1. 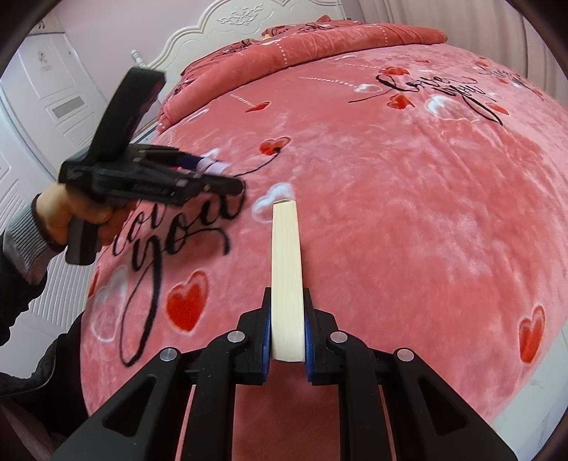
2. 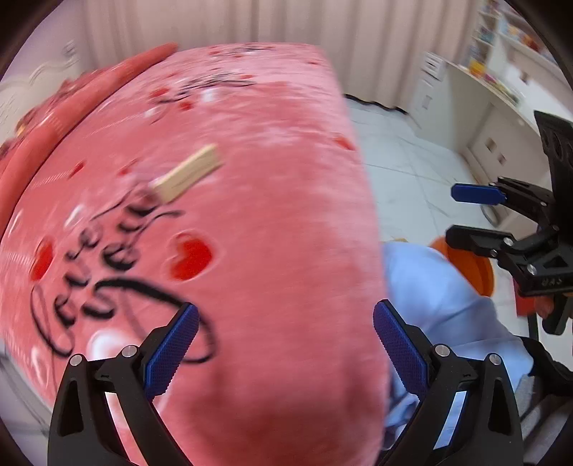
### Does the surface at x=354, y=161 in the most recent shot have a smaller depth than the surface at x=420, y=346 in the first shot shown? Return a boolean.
False

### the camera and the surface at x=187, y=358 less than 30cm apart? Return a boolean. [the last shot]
True

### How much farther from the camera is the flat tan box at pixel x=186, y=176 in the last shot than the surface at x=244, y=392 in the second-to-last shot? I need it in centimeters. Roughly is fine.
13cm

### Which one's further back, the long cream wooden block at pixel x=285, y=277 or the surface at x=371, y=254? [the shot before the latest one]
The surface at x=371, y=254

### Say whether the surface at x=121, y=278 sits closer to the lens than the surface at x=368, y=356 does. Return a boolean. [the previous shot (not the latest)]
False

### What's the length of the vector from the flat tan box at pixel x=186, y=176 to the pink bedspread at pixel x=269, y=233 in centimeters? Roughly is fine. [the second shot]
Approximately 13cm

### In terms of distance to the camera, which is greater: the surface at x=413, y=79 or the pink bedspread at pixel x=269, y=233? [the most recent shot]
The surface at x=413, y=79

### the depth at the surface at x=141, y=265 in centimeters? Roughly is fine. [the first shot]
Approximately 23cm

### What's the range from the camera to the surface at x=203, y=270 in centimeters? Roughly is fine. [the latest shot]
Approximately 20cm

